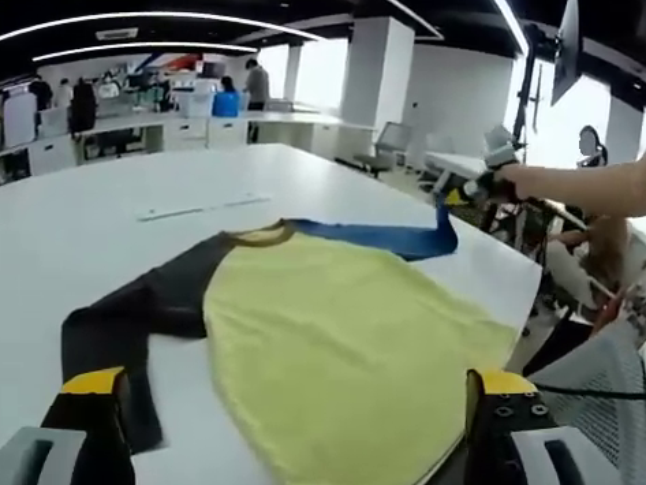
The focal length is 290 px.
Query: Find the depth of the pale tape strip located at [204, 208]. Give it in centimeters. Answer in JSON.
Result: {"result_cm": 55.1}
Query: Give me the range from the camera to the surface at [443, 168]. Give it in centimeters. Answer in JSON.
Result: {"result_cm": 225.9}
Query: Please give distance of the blue sleeve located at [385, 237] from the pale tape strip located at [204, 208]. Give it in centimeters. Answer in JSON.
Result: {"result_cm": 36.7}
Query: Give the depth of the blue sleeve located at [385, 237] relative to the camera. Give it in centimeters. Answer in JSON.
Result: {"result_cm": 55.6}
Query: please estimate depth for the surface at [463, 194]
Give it in centimeters. Answer in JSON.
Result: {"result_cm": 52.6}
Query: In terms of distance to the camera, which is greater: the dark sleeve located at [126, 321] or the surface at [363, 425]? Answer in JSON.
Result: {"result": "dark sleeve located at [126, 321]"}
Query: In terms of distance from the camera, does the surface at [335, 338] exceed the surface at [378, 447]? Answer in JSON.
Result: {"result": true}
Query: What is the direct line distance between the surface at [355, 18] and the dark sleeve located at [126, 321]? Give it in centimeters. Answer in JSON.
Result: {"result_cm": 540.4}
